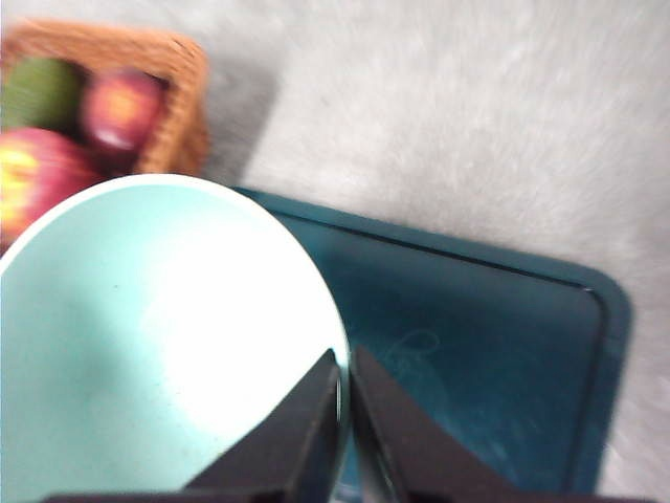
Seen from the camera, the spot at column 381, row 74 lies at a depth of 33.0 cm.
The spot at column 12, row 193 is more remote from the camera than the spot at column 316, row 441 by 19.5 cm.
The distance from the camera to the spot at column 430, row 379 comes out to 25.5 cm.
In this photo, of the spot at column 69, row 452 and the spot at column 384, row 443, the one closer to the camera is the spot at column 384, row 443.
From the spot at column 384, row 443 to the spot at column 381, row 74 it is 29.7 cm.
The spot at column 284, row 299 sits 16.4 cm from the camera.
A string stretched from the spot at column 284, row 299 to the spot at column 316, row 441 would measure 8.3 cm.
